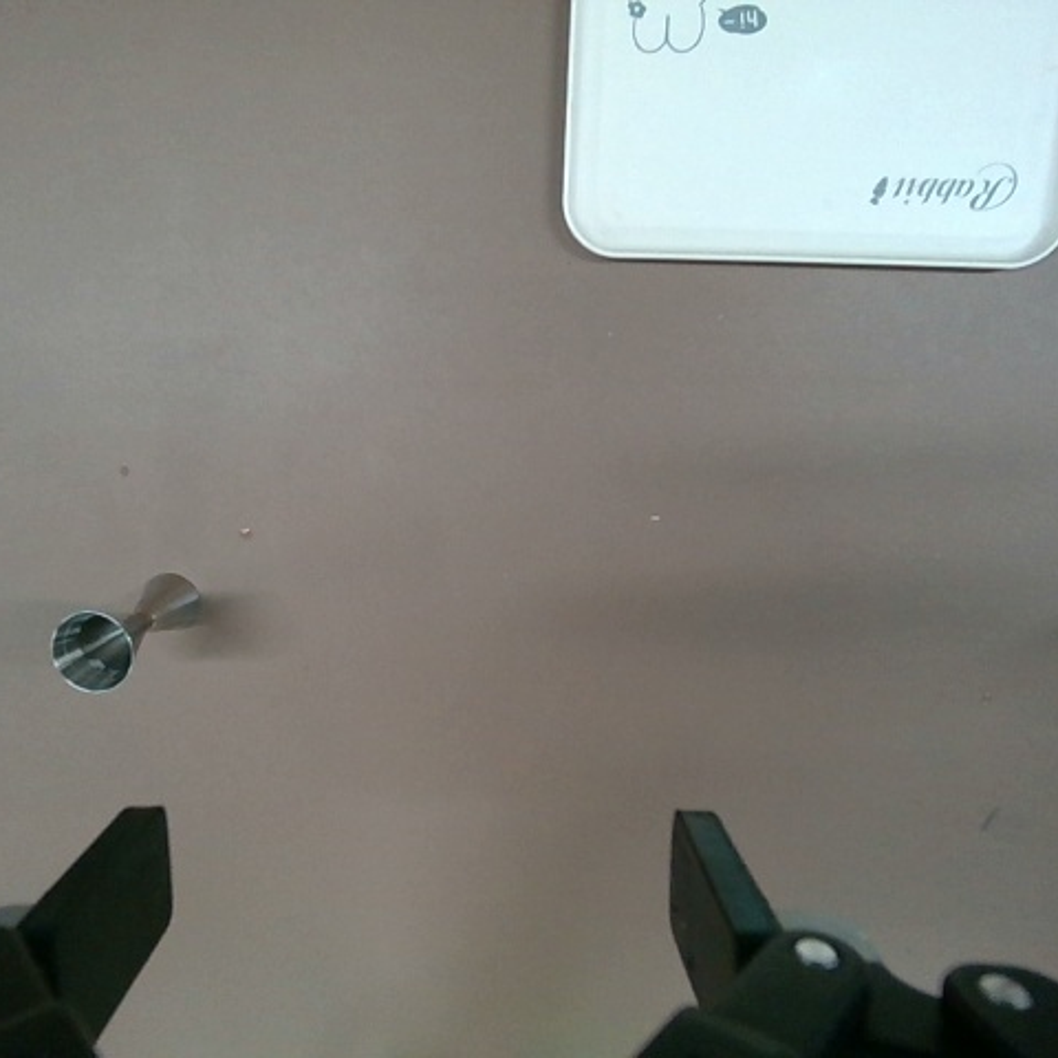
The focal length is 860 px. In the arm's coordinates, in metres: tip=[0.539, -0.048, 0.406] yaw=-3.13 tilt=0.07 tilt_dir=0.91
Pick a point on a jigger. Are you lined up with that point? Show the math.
Jigger: pixel (93, 644)
Going straight down, the gripper lands at: (484, 545)
Offset right in the image ≈ -0.222 m
Offset up in the image ≈ -0.039 m
Image right, in the arm's axes = (cos(yaw), sin(yaw)) = (cos(-3.13), sin(-3.13)) = (-1.000, -0.012)
Image up, in the arm's axes = (-sin(yaw), cos(yaw)) = (0.012, -1.000)
Move = offset right · image right + offset up · image up = -0.222 · (-1.000, -0.012) + (-0.039) · (0.012, -1.000) = (0.222, 0.042) m
Target = tip + move = (0.539, -0.048) + (0.222, 0.042) = (0.761, -0.006) m
Length of the move = √(0.222² + 0.042²) = 0.226 m
Lined up (within 0.02 m)? 0.226 ≥ 0.02, so no
